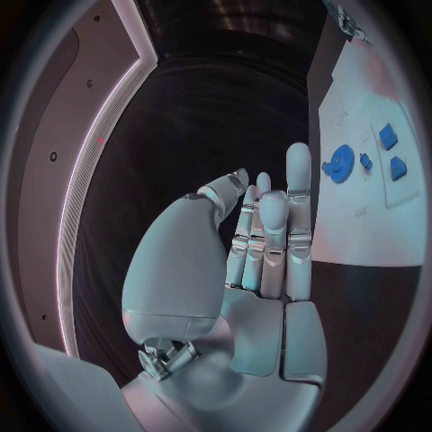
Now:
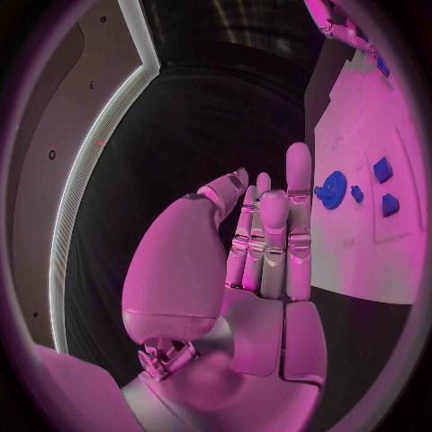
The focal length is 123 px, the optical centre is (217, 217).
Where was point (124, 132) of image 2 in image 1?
[125, 128]
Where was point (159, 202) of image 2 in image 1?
[164, 193]
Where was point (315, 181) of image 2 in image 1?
[322, 157]
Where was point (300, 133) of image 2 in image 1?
[303, 116]
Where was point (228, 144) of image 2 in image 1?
[231, 130]
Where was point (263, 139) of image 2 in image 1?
[266, 124]
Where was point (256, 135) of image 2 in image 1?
[258, 120]
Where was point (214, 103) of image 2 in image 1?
[215, 91]
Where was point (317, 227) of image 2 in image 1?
[326, 203]
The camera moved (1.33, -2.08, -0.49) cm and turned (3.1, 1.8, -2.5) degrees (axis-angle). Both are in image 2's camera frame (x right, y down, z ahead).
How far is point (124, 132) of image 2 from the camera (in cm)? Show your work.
Match in image 1: (125, 128)
Lens distortion: too large to triangulate
Depth ≈ 80.9 cm
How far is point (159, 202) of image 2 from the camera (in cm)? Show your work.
Match in image 1: (164, 193)
Lens distortion: small
With the camera's turn undone = (164, 193) rotated by (-3.1, -1.8, 2.5) degrees = (161, 197)
Parallax in y = 197 − 202 = -5 px, too small to triangulate
Depth ≈ 66.0 cm
